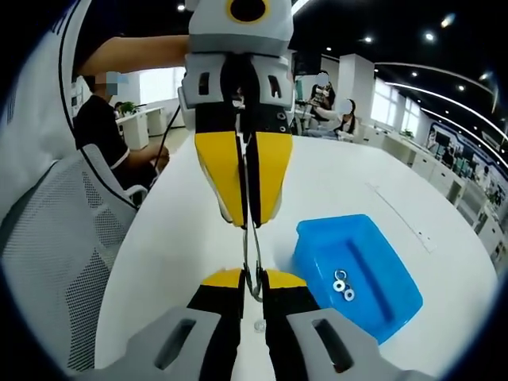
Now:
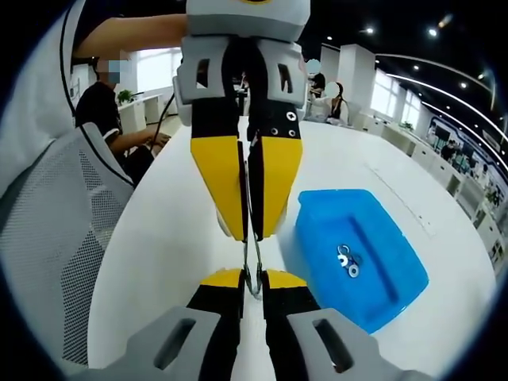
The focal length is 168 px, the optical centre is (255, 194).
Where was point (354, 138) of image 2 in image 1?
[354, 152]
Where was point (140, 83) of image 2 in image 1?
[142, 95]
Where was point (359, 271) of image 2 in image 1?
[354, 294]
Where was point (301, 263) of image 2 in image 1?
hidden
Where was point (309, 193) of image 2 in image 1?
[307, 222]
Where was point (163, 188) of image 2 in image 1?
[165, 212]
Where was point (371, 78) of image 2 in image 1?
[370, 87]
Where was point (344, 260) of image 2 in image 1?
[341, 285]
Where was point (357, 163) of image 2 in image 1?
[357, 181]
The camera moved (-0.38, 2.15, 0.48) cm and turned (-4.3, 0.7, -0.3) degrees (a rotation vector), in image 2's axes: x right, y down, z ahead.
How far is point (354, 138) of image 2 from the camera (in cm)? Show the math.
In image 1: (354, 152)
Lens distortion: too large to triangulate
Depth by eye: about 64.6 cm
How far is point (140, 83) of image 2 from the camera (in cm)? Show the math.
In image 1: (142, 95)
Lens distortion: too large to triangulate
Depth by eye: about 299.9 cm
